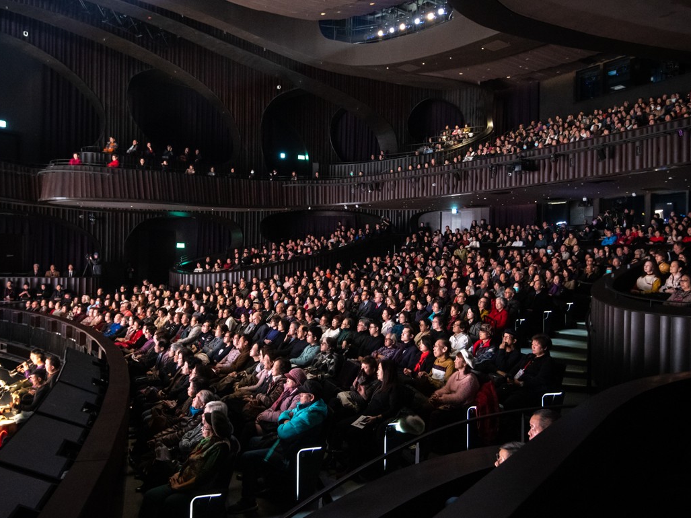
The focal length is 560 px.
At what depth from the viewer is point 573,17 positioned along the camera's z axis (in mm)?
8038

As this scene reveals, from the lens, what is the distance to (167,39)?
1492 cm

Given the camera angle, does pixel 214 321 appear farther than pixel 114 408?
Yes

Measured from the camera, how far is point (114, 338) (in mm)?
9089

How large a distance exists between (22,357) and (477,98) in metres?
13.7

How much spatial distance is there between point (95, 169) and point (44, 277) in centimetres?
333

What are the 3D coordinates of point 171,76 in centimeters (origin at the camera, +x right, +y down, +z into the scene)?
(-507, -533, 1614)

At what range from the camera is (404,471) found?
105 inches

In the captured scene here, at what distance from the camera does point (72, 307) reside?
11557 mm

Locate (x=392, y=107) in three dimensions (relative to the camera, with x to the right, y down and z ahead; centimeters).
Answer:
(147, -475, 1761)

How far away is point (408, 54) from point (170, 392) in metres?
10.5

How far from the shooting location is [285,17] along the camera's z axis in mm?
13841

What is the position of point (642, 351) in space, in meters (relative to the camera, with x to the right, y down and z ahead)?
(2.40, 0.75, 4.60)

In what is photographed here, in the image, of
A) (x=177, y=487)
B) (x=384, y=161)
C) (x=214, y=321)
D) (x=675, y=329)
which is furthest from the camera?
(x=384, y=161)

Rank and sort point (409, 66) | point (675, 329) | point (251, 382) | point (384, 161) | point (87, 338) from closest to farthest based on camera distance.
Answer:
point (675, 329), point (251, 382), point (87, 338), point (409, 66), point (384, 161)

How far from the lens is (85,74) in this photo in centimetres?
1478

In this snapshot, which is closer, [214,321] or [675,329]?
[675,329]

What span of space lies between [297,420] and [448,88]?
14.8m

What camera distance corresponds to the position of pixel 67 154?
15.7 metres

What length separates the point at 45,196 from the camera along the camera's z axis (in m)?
12.8

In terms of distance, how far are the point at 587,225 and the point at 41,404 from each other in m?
11.2

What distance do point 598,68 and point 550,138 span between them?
452cm
